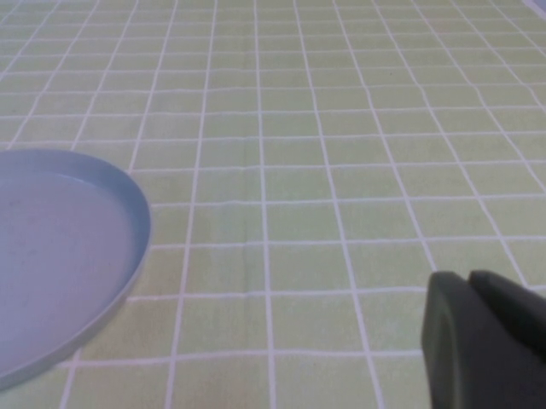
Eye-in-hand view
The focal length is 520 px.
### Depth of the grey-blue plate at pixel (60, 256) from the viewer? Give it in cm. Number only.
31.8

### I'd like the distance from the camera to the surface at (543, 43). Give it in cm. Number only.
57.1

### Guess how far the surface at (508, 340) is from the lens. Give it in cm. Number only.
8.5

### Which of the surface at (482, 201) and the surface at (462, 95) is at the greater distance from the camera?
surface at (462, 95)

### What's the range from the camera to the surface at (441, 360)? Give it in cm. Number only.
10.8

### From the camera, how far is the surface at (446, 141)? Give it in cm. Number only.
42.2

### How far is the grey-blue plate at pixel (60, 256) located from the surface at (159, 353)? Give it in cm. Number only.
9.8

